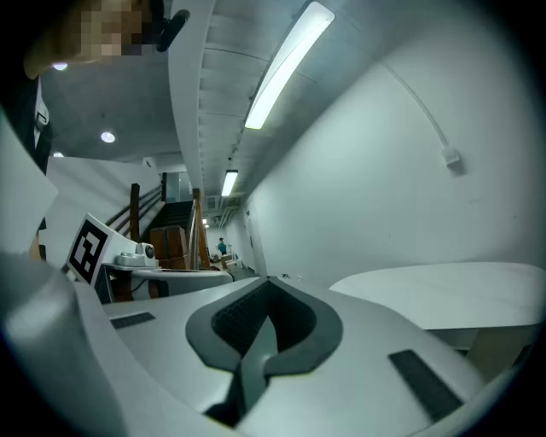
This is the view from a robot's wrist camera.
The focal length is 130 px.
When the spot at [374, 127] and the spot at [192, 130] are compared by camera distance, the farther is the spot at [192, 130].
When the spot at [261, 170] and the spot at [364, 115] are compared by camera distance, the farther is the spot at [261, 170].
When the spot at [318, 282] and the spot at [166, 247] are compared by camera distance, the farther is the spot at [318, 282].
